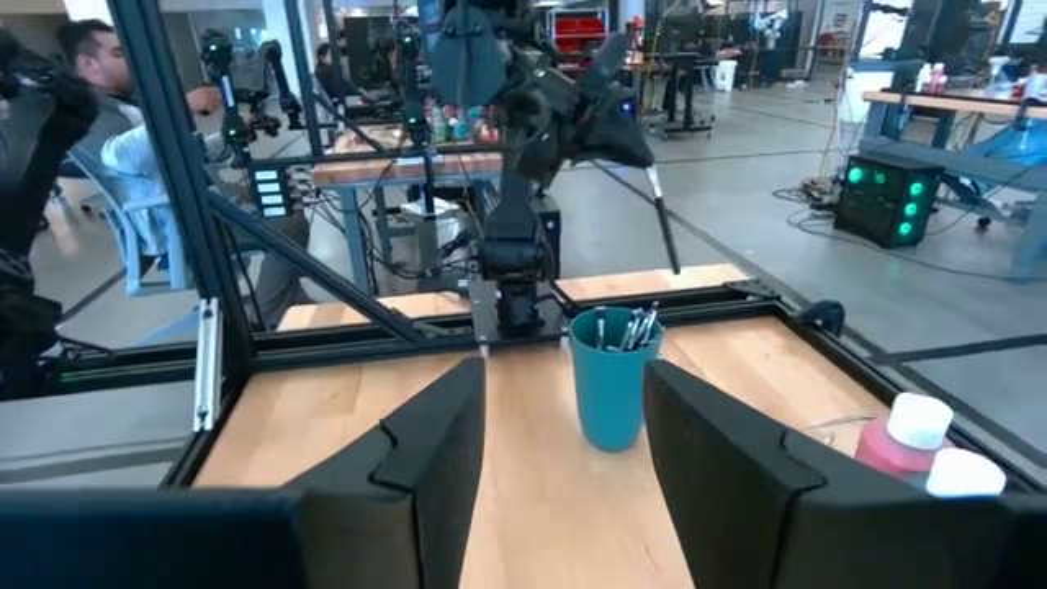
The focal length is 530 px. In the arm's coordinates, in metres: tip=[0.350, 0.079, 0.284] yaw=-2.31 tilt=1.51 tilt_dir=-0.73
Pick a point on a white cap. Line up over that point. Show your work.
White cap: pixel (969, 475)
Going straight down, the gripper lands: below the image
Error right in the image ≈ 0.205 m
Error up in the image ≈ 0.112 m
Image right, in the arm's axes = (cos(yaw), sin(yaw)) = (cos(-2.31), sin(-2.31)) = (-0.674, -0.739)
Image up, in the arm's axes = (-sin(yaw), cos(yaw)) = (0.739, -0.674)
Move = error right × image right + error up × image up = 0.205 × (-0.674, -0.739) + 0.112 × (0.739, -0.674) = (-0.055, -0.227) m
Goal = tip + move = (0.350, 0.079) + (-0.055, -0.227) = (0.295, -0.148) m
Distance to move = √((-0.055)² + (-0.227)²) = 0.234 m
Already lined up (within 0.02 m)? 0.234 ≥ 0.02, so no
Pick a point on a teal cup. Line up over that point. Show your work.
Teal cup: pixel (609, 370)
Going straight down, the gripper lands: below the image
Error right in the image ≈ 0.053 m
Error up in the image ≈ 0.308 m
Image right, in the arm's axes = (cos(yaw), sin(yaw)) = (cos(-2.31), sin(-2.31)) = (-0.674, -0.739)
Image up, in the arm's axes = (-sin(yaw), cos(yaw)) = (0.739, -0.674)
Move = error right × image right + error up × image up = 0.053 × (-0.674, -0.739) + 0.308 × (0.739, -0.674) = (0.192, -0.247) m
Goal = tip + move = (0.350, 0.079) + (0.192, -0.247) = (0.542, -0.168) m
Distance to move = √(0.192² + (-0.247)²) = 0.313 m
Already lined up (within 0.02 m)? 0.313 ≥ 0.02, so no
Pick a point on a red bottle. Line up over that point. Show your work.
Red bottle: pixel (903, 440)
Going straight down, the gripper lands: below the image
Error right in the image ≈ 0.207 m
Error up in the image ≈ 0.160 m
Image right, in the arm's axes = (cos(yaw), sin(yaw)) = (cos(-2.31), sin(-2.31)) = (-0.674, -0.739)
Image up, in the arm's axes = (-sin(yaw), cos(yaw)) = (0.739, -0.674)
Move = error right × image right + error up × image up = 0.207 × (-0.674, -0.739) + 0.160 × (0.739, -0.674) = (-0.021, -0.261) m
Goal = tip + move = (0.350, 0.079) + (-0.021, -0.261) = (0.329, -0.182) m
Distance to move = √((-0.021)² + (-0.261)²) = 0.262 m
Already lined up (within 0.02 m)? 0.262 ≥ 0.02, so no
